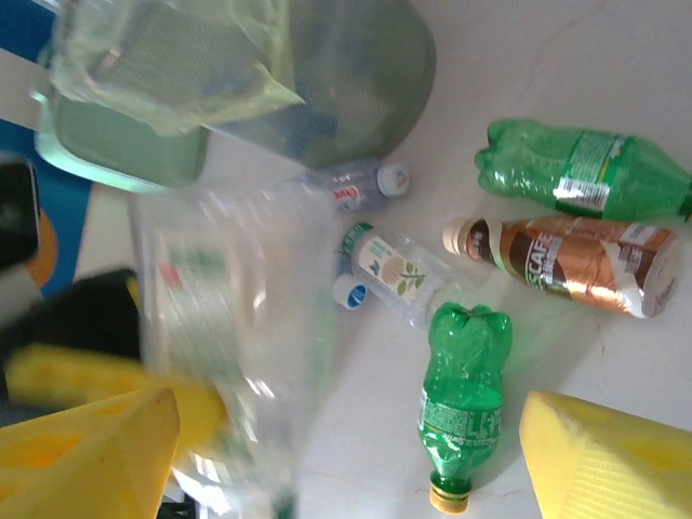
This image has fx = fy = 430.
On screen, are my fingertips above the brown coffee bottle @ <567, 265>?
No.
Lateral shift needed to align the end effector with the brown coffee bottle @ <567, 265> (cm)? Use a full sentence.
Centering the tool tip on the brown coffee bottle @ <567, 265> calls for a sideways translation of 14.3 cm to the right.
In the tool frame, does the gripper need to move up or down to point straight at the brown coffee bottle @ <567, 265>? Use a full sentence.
In gripper coordinates, the vertical direction toward the brown coffee bottle @ <567, 265> is down.
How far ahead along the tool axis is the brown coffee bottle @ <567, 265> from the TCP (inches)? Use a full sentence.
The gripper's remaining advance to be level with the brown coffee bottle @ <567, 265> is 7.0 in.
